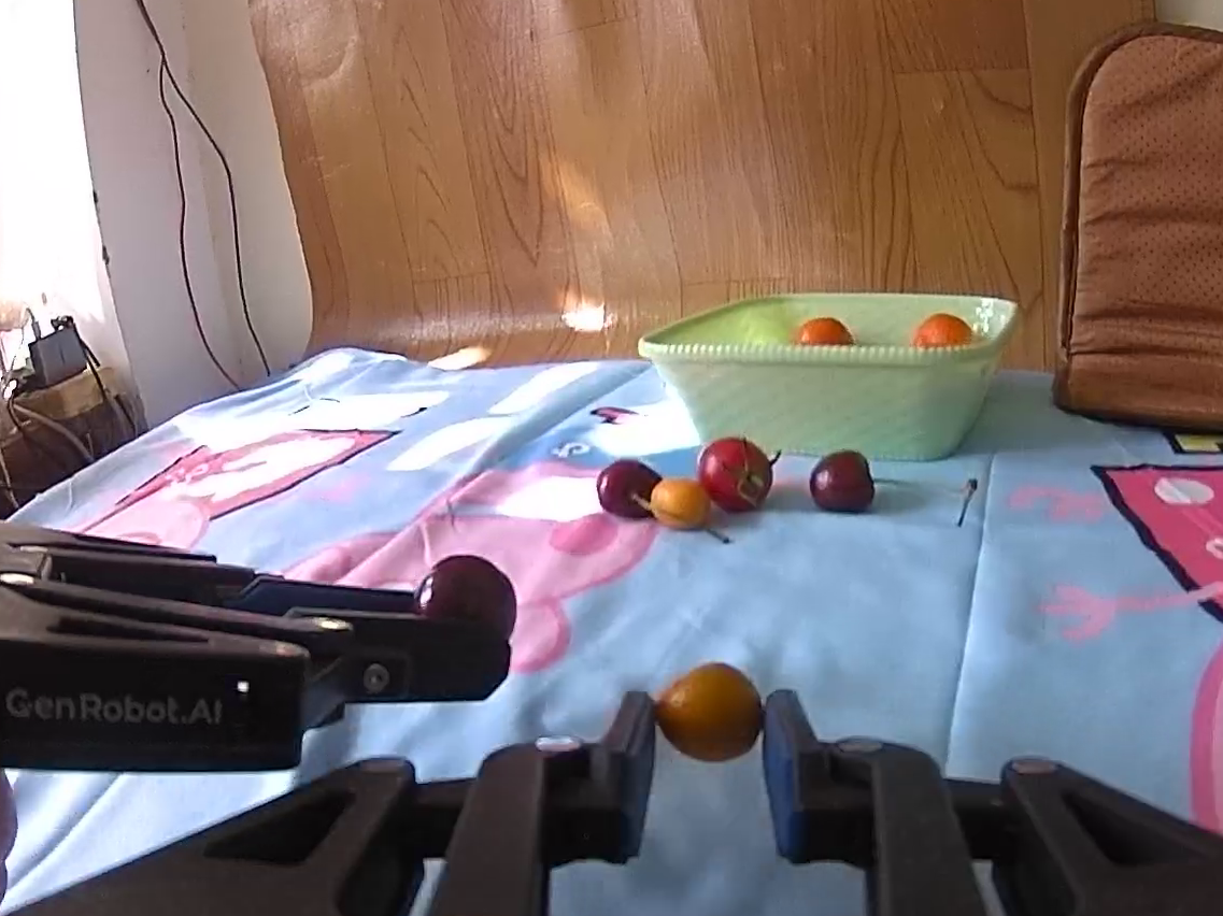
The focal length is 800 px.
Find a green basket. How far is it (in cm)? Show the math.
Location: (876, 396)
Edges: (656, 367), (990, 380)
Apparent size = √((990 - 656)² + (380 - 367)²) = 334 px
True size ≈ 15.4 cm
Distance from the camera = focal length · true size / apparent size = 800 · 15.4 / 334 = 36.9 cm
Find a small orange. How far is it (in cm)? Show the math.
Location: (709, 712)
Edges: (690, 671), (733, 758)
Apparent size = √((733 - 690)² + (758 - 671)²) = 97 px
True size ≈ 1.7 cm
Distance from the camera = focal length · true size / apparent size = 800 · 1.7 / 97 = 14.0 cm
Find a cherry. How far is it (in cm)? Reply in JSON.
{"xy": [840, 484], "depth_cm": 30.1}
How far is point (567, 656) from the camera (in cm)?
24.1
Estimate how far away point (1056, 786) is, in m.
0.080
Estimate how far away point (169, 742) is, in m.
0.090
